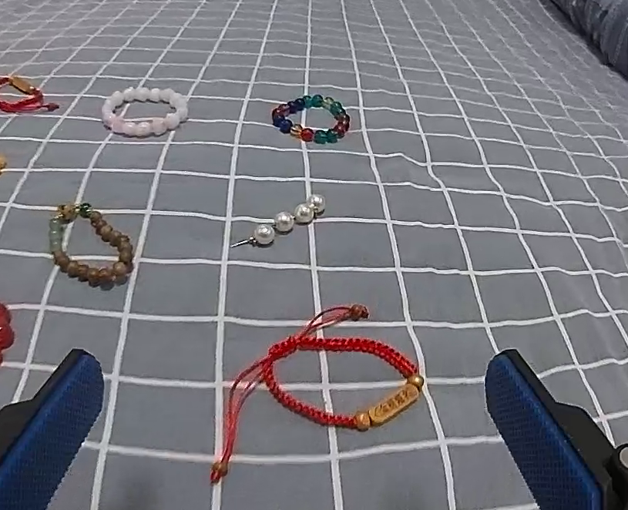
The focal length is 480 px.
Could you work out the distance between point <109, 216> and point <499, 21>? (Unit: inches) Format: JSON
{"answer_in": 28.1}

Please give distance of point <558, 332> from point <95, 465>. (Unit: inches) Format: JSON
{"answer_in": 10.1}

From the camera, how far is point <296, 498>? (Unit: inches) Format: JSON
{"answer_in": 7.0}

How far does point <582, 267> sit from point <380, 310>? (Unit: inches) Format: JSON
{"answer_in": 6.2}

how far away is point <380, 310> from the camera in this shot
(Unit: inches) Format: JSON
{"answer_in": 10.0}

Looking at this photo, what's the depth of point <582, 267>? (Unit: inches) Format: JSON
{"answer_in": 11.6}

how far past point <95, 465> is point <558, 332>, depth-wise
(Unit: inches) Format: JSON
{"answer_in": 3.3}

